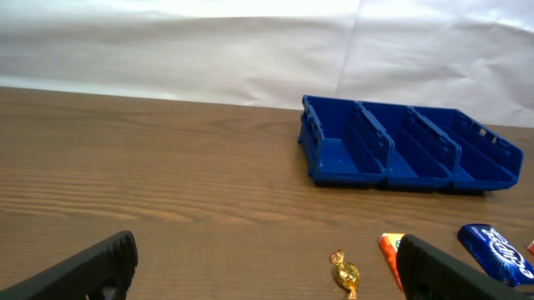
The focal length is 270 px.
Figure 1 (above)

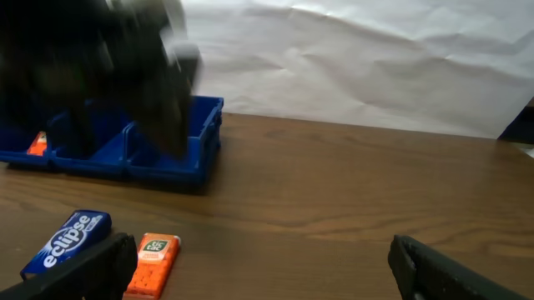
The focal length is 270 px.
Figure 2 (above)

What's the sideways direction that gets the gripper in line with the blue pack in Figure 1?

right

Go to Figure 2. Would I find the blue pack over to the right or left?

left

